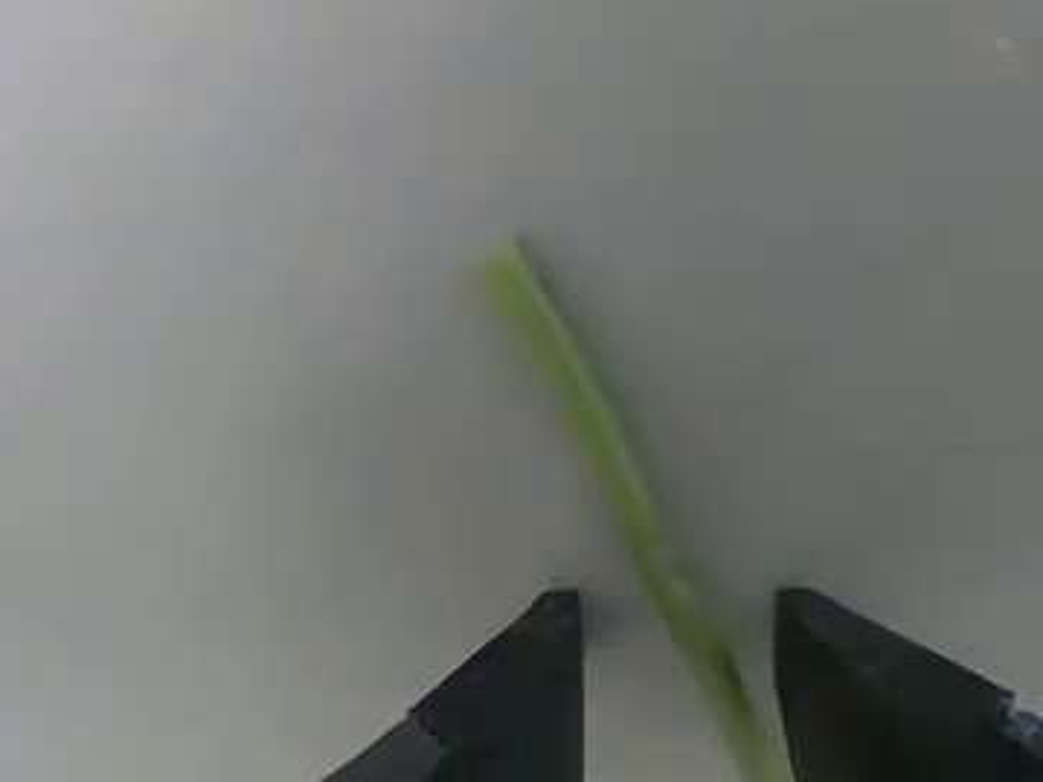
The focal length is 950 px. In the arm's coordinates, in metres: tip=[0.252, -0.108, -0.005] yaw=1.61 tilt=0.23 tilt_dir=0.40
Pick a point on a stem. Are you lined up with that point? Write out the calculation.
Stem: at (524, 303)
Where the gripper would land: (670, 630)
Error right in the picture ≈ -0.015 m
Error up in the picture ≈ 0.041 m
Picture right, in the arm's axes = (cos(yaw), sin(yaw)) = (cos(1.61), sin(1.61)) = (-0.039, 0.999)
Picture up, in the arm's axes = (-sin(yaw), cos(yaw)) = (-0.999, -0.039)
Move = error right × picture right + error up × picture up = -0.015 × (-0.039, 0.999) + 0.041 × (-0.999, -0.039) = (-0.040, -0.017) m
New position = tip + move = (0.252, -0.108) + (-0.040, -0.017) = (0.212, -0.125) m
Distance to move = √((-0.040)² + (-0.017)²) = 0.043 m
Lined up (within 0.02 m)? 0.043 ≥ 0.02, so no
